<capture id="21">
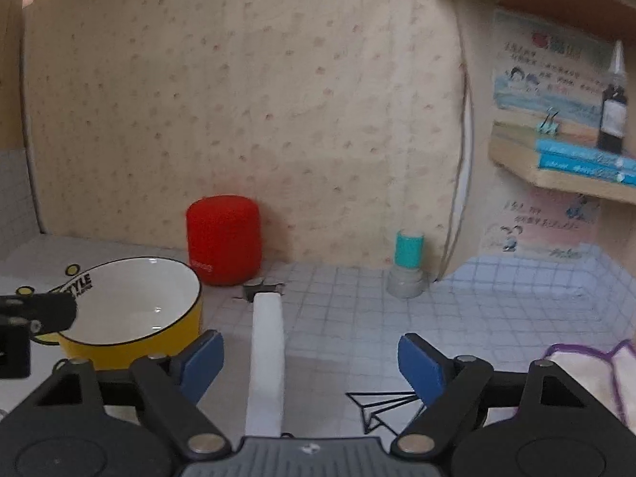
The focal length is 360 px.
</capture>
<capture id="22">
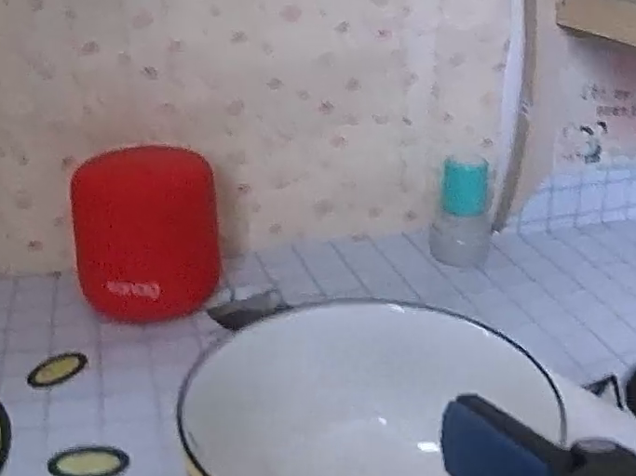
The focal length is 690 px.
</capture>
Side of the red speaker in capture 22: left.
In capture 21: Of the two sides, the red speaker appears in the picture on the left.
